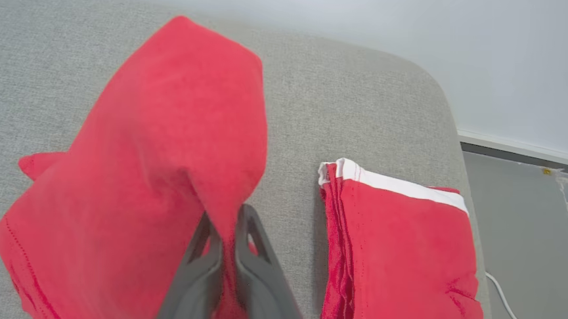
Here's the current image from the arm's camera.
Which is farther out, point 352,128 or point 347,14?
point 347,14
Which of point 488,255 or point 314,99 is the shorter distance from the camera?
point 314,99
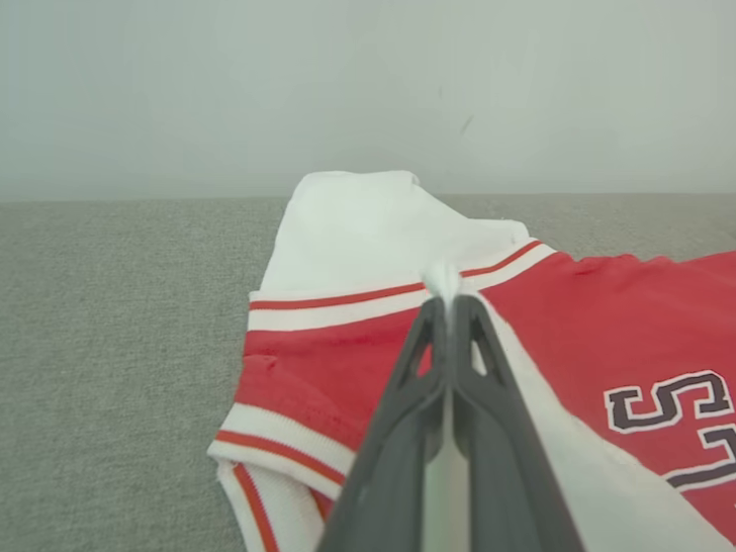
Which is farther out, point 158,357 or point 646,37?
point 646,37
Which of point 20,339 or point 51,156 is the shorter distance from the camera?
point 20,339
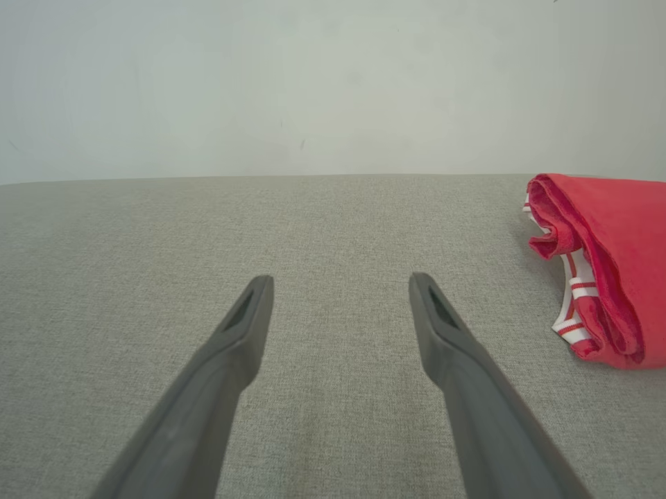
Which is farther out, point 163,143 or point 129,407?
point 163,143
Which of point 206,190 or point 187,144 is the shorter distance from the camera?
point 206,190
